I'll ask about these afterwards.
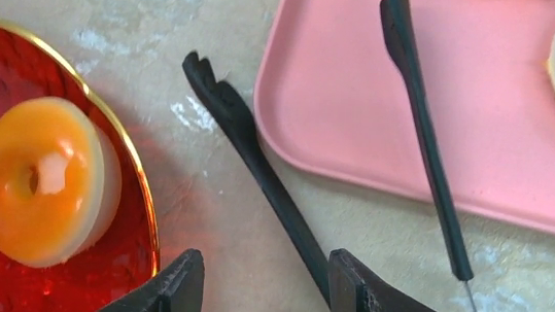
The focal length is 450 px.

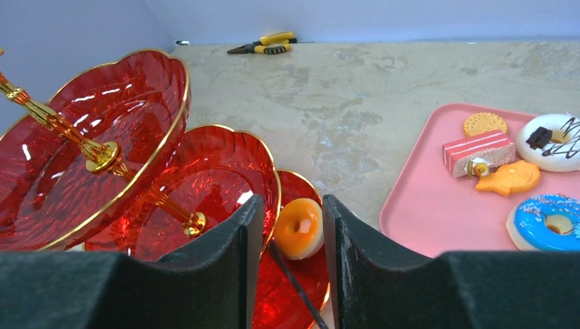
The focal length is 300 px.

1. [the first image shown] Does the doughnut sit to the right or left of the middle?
Left
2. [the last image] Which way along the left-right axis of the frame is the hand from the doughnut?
Left
